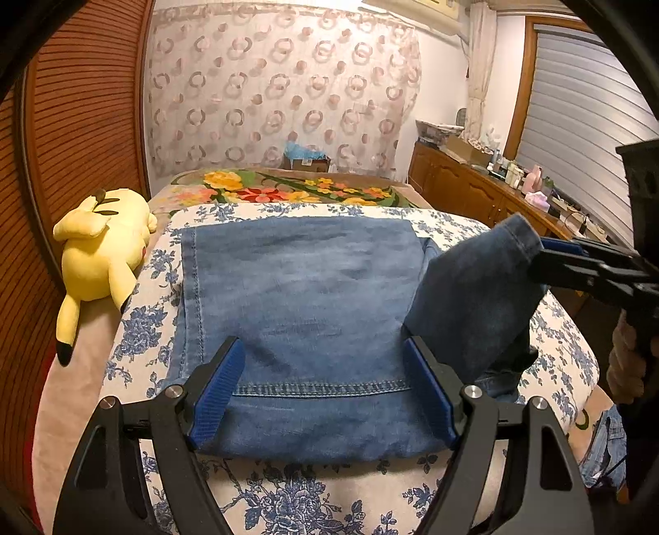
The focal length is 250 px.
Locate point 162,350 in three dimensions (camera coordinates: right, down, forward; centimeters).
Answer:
(-14.2, 6.6, 18.9)

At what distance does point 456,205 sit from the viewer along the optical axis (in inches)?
62.61

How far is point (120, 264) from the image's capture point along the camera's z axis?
40.1 cm

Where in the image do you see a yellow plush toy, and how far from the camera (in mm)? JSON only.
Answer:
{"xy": [103, 251], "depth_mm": 380}

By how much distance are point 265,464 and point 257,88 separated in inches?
80.61

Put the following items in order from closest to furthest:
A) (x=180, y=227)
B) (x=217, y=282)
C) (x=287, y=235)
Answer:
(x=217, y=282) → (x=287, y=235) → (x=180, y=227)

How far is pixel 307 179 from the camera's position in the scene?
1.306 m

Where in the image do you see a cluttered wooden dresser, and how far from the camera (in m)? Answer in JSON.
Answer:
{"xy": [485, 185], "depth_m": 1.309}

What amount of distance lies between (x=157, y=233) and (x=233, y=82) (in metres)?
1.483

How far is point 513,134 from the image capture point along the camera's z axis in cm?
128.4

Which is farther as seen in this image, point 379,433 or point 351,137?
point 351,137

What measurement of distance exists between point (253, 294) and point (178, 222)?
0.233 metres

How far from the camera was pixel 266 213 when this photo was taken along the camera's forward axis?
1.301 feet

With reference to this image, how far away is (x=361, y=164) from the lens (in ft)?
6.550

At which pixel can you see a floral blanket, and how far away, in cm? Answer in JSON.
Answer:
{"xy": [288, 189], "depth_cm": 117.1}

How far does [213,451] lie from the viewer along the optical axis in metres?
0.116

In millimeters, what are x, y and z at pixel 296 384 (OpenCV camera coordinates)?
(-16, 69, 153)

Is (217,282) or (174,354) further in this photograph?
(217,282)

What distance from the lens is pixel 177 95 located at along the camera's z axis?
1.321m

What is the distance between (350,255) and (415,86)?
2192mm
